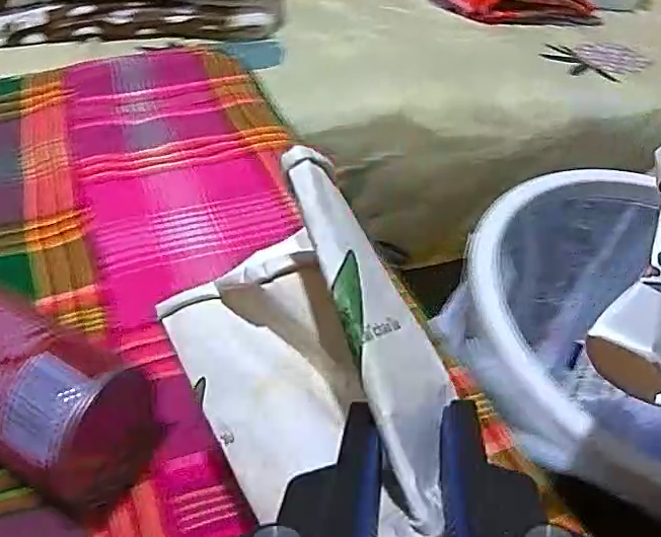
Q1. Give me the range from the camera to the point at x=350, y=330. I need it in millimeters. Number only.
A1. 115

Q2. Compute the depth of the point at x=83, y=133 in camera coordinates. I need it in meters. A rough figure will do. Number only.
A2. 0.35

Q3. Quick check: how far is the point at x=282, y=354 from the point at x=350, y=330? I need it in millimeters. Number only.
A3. 32

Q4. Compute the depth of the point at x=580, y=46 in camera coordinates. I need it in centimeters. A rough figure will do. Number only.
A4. 78

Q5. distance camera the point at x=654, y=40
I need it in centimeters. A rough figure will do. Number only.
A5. 87

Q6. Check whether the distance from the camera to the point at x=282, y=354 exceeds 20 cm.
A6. no

